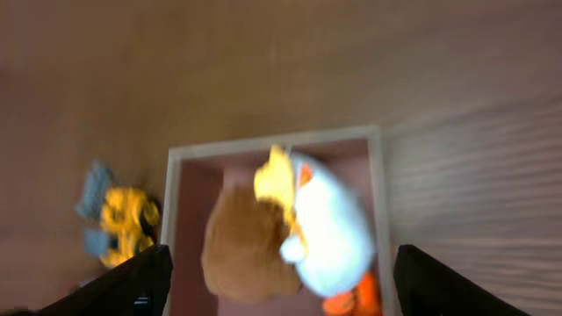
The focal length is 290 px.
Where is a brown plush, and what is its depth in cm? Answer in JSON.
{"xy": [250, 276], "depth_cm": 22.6}
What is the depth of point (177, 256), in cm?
25.5
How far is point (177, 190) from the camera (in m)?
0.265
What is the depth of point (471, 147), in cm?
24.8
